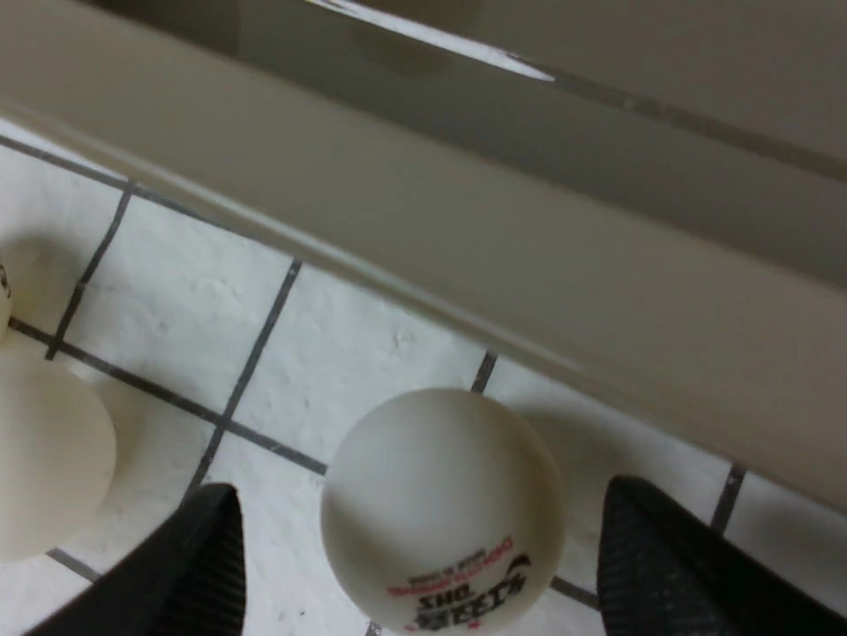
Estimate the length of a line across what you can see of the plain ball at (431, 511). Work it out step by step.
Physical span ≈ 3.6 cm
Edge pixels: (321, 511), (561, 511)
Span in the image = 561 - 321 = 240 px
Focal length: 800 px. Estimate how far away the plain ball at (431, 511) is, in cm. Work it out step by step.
Distance from the camera = focal length × physical span / span in the image = 800 × 3.6 / 240 = 12.0 cm
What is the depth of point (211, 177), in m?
0.08
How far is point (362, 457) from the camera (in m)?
0.12
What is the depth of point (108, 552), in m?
0.17
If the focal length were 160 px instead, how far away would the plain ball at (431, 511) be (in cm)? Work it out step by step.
Distance from the camera = focal length × physical span / span in the image = 160 × 3.6 / 240 = 2.4 cm
